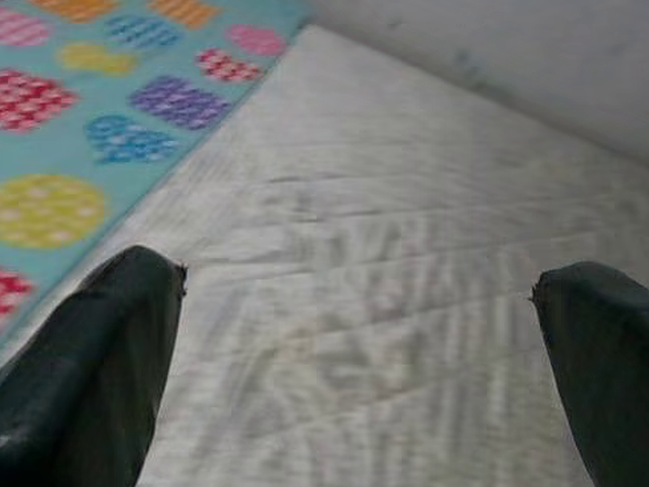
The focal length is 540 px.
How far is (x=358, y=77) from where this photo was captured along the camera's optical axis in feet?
3.79

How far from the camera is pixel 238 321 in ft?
1.93

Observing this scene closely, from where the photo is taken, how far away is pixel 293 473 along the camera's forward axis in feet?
1.57

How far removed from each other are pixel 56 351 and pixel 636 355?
0.240 ft

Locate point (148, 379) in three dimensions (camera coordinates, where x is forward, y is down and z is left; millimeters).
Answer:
(83, 21, 27)

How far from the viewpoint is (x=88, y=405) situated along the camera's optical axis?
2.43 inches

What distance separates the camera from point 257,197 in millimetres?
755

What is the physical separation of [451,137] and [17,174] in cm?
76.3

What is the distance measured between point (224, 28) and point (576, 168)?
785 millimetres

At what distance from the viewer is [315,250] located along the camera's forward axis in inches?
27.88

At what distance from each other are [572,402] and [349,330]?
1.762 ft

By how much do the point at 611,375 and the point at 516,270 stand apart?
0.78 meters

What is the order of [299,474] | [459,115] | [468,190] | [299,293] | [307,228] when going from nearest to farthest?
[299,474]
[299,293]
[307,228]
[468,190]
[459,115]

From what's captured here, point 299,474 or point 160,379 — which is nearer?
point 160,379

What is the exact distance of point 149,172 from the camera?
0.72 m

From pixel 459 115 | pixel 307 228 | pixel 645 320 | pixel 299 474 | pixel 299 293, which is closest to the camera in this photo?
pixel 645 320

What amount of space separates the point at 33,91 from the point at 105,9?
317 millimetres

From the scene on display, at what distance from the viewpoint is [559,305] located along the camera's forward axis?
95 millimetres

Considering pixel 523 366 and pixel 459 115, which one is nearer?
pixel 523 366

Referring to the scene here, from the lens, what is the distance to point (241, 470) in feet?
1.53

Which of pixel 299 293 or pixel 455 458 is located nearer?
pixel 455 458

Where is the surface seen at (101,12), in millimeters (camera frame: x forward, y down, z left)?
(999, -422, 408)

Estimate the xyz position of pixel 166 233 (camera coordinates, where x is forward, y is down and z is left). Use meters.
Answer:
(0.652, -0.011, 0.189)
